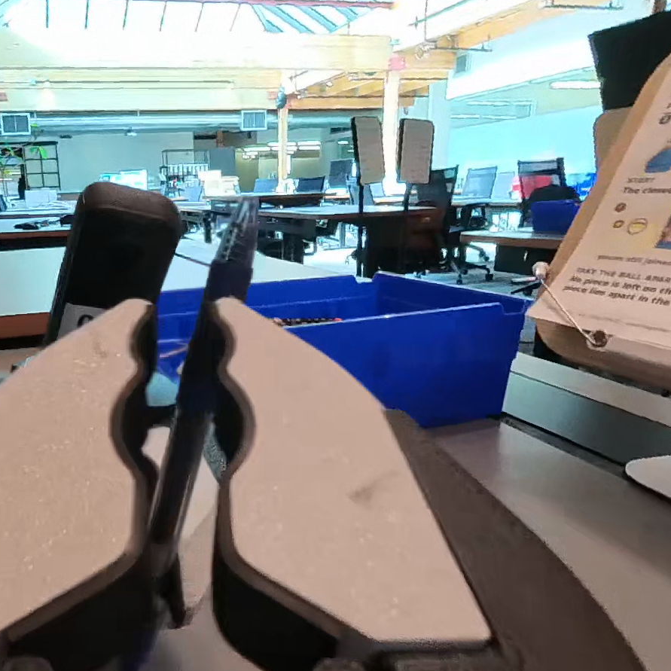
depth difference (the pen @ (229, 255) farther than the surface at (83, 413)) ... 5 cm.
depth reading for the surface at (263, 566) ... 7 cm.
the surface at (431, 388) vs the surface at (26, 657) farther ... The surface at (431, 388).
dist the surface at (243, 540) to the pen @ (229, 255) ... 7 cm.
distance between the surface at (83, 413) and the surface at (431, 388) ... 45 cm.
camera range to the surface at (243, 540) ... 7 cm.
